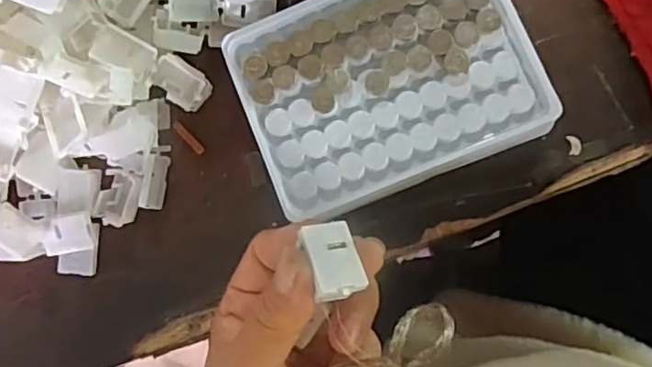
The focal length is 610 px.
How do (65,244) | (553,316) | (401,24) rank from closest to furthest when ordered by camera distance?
(401,24) < (65,244) < (553,316)

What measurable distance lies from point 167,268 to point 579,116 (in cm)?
21.8

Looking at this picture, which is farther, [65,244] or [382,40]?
[65,244]

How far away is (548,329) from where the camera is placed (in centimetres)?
41.0

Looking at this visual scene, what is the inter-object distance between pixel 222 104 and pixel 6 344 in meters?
0.170

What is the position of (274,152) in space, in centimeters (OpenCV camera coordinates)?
(-2.4, -1.5, 28.4)

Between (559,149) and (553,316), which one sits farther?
(553,316)

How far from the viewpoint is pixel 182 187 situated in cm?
31.9

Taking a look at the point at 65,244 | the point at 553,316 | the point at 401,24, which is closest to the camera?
the point at 401,24

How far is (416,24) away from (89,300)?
0.705 feet

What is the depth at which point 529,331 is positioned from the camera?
411 millimetres

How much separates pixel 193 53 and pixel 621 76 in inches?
8.33

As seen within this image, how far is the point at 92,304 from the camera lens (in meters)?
0.318

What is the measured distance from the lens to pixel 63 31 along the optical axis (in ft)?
0.920

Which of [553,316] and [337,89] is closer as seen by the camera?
[337,89]

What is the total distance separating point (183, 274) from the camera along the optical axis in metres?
0.314

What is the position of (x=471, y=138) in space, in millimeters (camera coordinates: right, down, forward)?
(65, -21, 277)

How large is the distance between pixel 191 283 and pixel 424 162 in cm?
13.2

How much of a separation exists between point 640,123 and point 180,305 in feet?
0.791

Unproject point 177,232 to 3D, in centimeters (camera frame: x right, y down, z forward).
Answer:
(-7.7, 2.5, 31.6)

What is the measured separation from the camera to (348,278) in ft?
0.730

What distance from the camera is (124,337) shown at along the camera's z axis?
0.317 metres

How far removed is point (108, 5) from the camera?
288 mm
